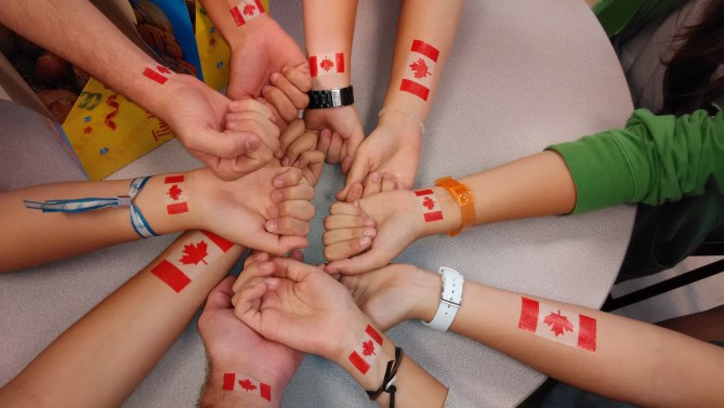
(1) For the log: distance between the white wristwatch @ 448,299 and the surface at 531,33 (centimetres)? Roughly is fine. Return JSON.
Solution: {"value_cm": 37}
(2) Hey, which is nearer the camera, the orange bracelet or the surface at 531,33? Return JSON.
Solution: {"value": "orange bracelet"}
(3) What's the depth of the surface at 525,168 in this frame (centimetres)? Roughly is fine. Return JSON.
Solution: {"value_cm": 57}
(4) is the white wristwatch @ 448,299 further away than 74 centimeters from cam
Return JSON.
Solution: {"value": false}
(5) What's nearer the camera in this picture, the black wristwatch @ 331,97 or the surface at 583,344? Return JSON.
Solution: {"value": "surface at 583,344"}
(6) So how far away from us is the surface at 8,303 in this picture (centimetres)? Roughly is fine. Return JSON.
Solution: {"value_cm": 48}
